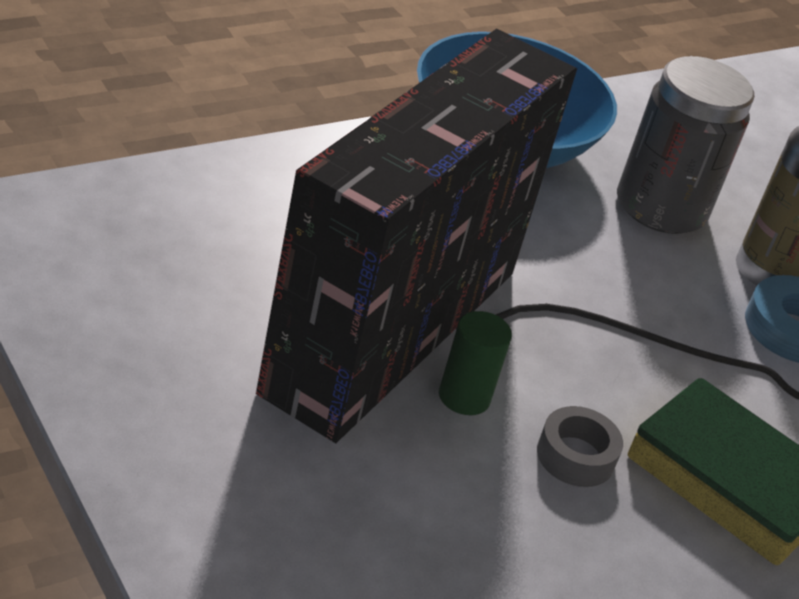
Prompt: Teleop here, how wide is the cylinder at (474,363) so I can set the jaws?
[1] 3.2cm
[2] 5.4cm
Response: 1

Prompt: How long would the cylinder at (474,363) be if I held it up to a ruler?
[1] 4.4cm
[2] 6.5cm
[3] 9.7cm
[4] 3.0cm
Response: 2

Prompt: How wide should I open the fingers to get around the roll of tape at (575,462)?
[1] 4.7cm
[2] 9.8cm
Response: 1

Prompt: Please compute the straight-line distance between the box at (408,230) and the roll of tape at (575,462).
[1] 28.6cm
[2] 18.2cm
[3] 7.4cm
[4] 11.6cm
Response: 2

